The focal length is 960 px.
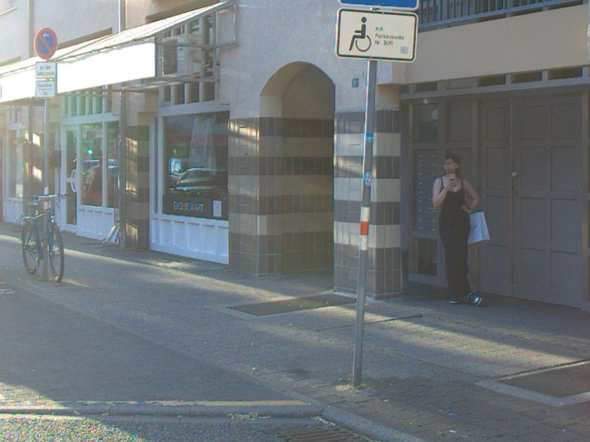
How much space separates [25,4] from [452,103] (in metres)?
12.7

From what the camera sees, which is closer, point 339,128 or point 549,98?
point 549,98

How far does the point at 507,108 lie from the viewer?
36.1 feet

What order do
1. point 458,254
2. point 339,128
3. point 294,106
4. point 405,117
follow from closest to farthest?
1. point 458,254
2. point 339,128
3. point 405,117
4. point 294,106

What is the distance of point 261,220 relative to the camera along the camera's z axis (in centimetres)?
1277

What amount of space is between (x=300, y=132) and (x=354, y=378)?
6.67 m

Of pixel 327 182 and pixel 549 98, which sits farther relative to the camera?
pixel 327 182

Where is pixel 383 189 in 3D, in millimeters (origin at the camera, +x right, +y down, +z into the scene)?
(985, -338, 10724)

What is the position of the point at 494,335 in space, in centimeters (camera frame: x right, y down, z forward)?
(177, 97, 868)

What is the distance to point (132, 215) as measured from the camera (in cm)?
1634

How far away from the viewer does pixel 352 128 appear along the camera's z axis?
11.1 metres

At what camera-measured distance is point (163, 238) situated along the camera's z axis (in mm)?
15932

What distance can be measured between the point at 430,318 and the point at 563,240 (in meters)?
1.81

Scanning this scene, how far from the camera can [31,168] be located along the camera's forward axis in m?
20.5

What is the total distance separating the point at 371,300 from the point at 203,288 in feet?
7.56

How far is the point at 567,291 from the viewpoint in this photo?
10360 millimetres

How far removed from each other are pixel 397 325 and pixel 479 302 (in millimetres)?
1359

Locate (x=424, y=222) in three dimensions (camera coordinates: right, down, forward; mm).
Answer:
(1632, 11, 12269)

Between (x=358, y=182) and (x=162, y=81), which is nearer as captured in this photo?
(x=358, y=182)

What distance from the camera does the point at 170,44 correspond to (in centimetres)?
1397

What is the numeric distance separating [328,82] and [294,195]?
1.60m

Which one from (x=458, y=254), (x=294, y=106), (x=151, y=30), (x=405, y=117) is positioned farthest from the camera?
(x=151, y=30)

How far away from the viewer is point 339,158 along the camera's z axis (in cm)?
1124
